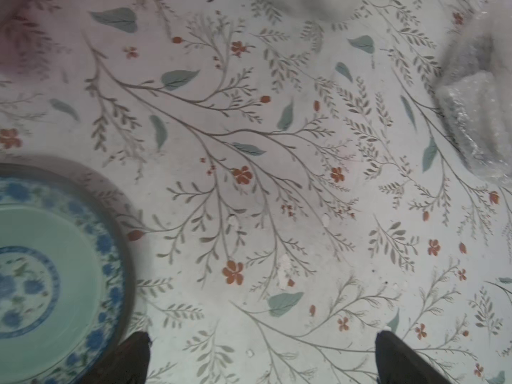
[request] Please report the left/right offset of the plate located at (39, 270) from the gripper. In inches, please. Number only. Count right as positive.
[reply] -6.2
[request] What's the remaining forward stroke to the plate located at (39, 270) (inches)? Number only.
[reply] 2.5
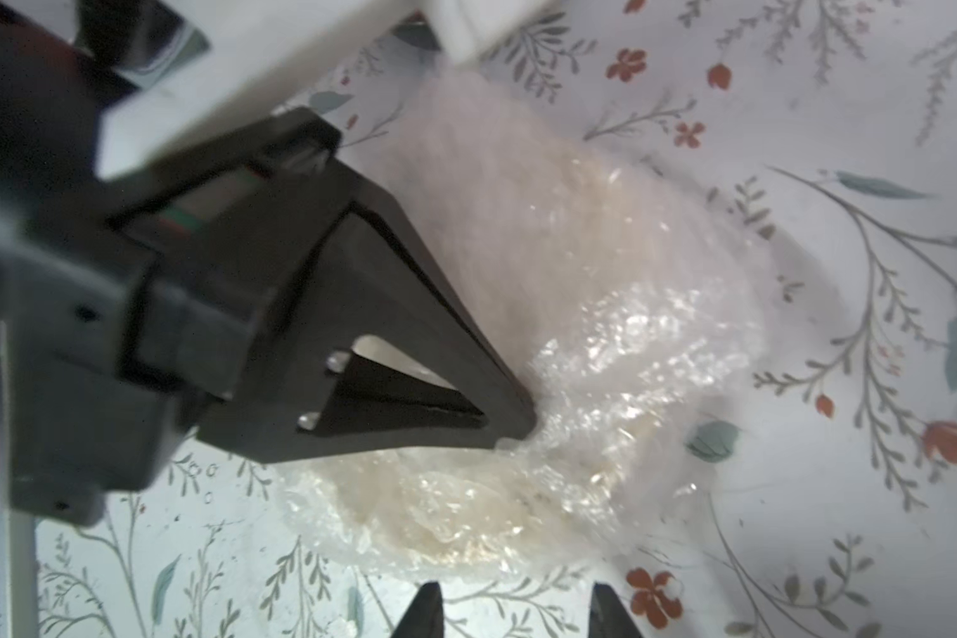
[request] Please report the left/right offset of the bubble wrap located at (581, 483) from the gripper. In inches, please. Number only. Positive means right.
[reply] 0.8
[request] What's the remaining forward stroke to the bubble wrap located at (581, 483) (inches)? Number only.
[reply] 1.6
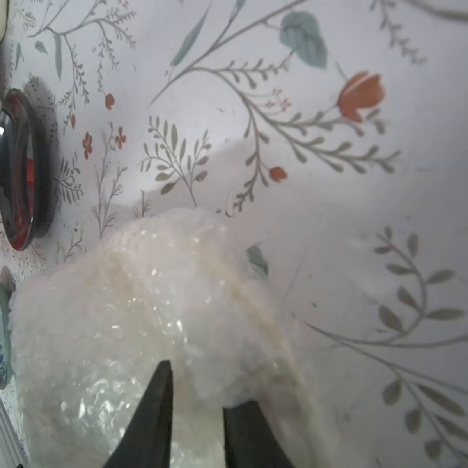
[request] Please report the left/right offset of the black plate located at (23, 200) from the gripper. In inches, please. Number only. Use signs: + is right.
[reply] -7.3
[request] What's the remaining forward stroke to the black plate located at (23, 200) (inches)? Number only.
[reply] 7.6
